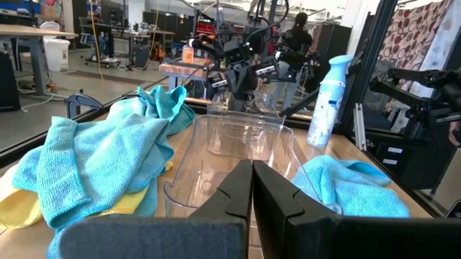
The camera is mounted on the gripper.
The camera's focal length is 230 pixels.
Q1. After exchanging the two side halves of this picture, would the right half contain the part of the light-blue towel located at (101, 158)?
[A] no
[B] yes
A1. B

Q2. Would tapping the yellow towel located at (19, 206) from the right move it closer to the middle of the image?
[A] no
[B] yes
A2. A

